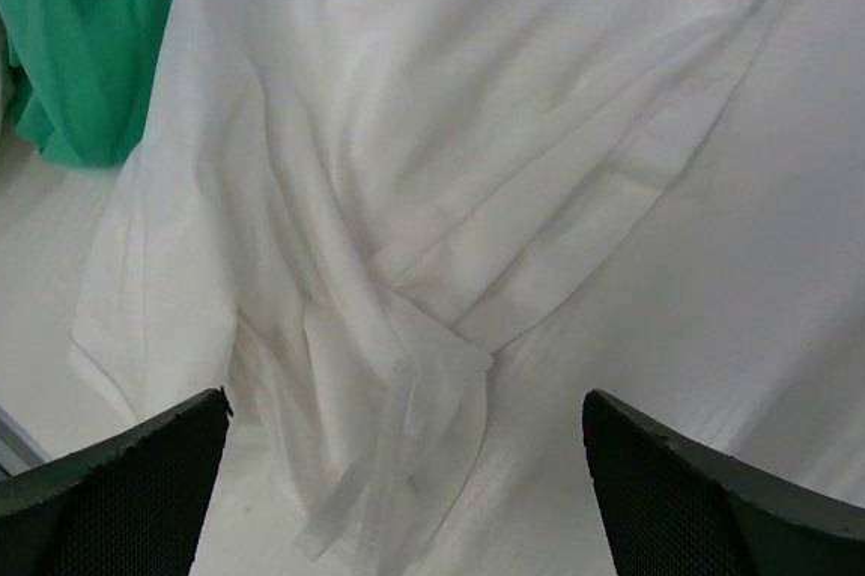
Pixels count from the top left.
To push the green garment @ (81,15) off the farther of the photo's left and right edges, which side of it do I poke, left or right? left
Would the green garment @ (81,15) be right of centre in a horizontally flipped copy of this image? yes
